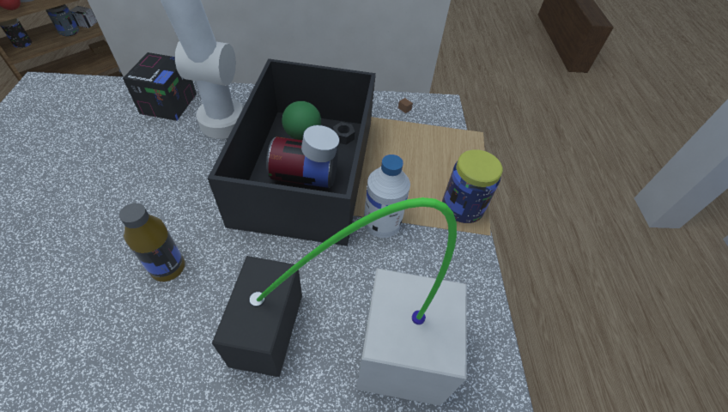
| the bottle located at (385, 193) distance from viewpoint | 57.5 cm |
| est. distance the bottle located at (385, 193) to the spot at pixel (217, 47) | 37.2 cm |
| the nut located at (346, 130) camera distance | 79.3 cm |
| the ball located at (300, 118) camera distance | 66.0 cm |
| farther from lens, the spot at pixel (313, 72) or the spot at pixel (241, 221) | the spot at pixel (313, 72) |
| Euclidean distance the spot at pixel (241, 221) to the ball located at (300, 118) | 19.0 cm |
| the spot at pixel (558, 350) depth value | 149.9 cm |
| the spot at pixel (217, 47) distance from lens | 65.7 cm |
